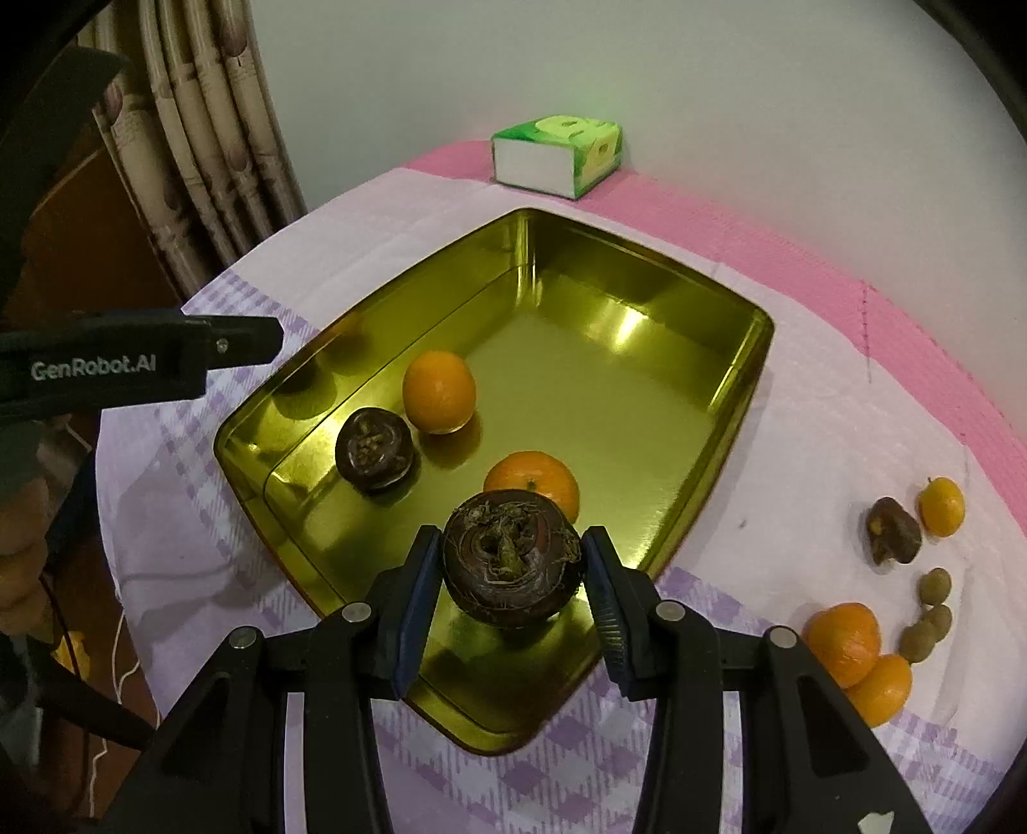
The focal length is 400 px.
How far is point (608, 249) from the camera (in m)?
0.22
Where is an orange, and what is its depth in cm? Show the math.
Position in the image: (440, 392)
Endpoints: (439, 351), (439, 434)
Size in the image = 434 − 351 = 83 px
Real size ≈ 3.9 cm
Depth = focal length × real size / size in the image = 400 × 3.9 / 83 = 18.8 cm
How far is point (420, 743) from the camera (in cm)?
11.9
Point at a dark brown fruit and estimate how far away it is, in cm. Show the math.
Position in the image: (511, 551)
Endpoints: (443, 561), (580, 556)
Size in the image = √((580 − 443)² + (561 − 556)²) = 137 px
Real size ≈ 3.8 cm
Depth = focal length × real size / size in the image = 400 × 3.8 / 137 = 11.1 cm
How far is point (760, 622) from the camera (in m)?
0.14
